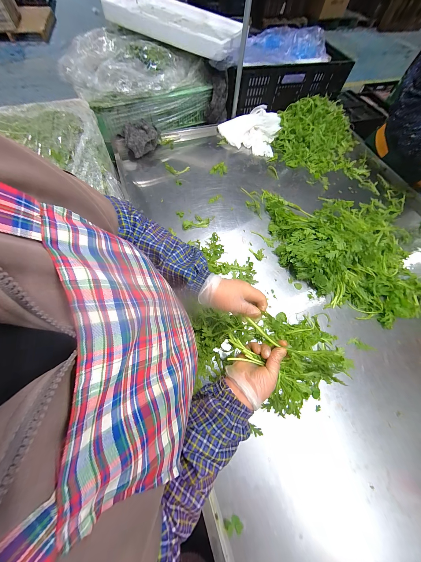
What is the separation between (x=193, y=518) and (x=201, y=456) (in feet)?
0.296

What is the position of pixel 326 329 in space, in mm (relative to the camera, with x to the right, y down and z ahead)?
(318, 132, 502)

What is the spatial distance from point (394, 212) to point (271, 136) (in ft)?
1.911

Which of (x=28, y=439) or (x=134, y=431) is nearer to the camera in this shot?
(x=28, y=439)

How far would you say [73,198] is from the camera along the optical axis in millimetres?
191

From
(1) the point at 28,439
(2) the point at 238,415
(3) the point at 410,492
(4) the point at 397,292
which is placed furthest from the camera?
(4) the point at 397,292

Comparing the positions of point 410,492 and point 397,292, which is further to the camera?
point 397,292

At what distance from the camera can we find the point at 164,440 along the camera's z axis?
6.91 inches

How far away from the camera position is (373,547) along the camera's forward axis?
0.337 m

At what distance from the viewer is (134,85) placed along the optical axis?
0.694 meters

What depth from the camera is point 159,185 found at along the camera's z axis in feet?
2.321

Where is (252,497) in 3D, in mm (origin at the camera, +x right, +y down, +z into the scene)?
(81, 419, 355)

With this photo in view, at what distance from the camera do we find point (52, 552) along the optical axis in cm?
10.2

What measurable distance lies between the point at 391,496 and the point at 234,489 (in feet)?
1.040

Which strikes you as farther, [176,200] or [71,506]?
[176,200]

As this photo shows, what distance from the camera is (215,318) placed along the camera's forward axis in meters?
0.467

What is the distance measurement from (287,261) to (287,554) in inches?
23.91

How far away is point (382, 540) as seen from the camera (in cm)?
34.2

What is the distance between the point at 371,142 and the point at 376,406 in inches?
41.61

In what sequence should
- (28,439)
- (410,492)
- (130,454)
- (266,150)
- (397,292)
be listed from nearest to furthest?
(28,439)
(130,454)
(410,492)
(397,292)
(266,150)

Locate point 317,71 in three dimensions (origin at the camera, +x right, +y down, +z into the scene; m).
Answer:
(0.465, -0.911, 0.797)

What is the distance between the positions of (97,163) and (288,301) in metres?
0.655

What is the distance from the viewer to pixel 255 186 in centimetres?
71.1
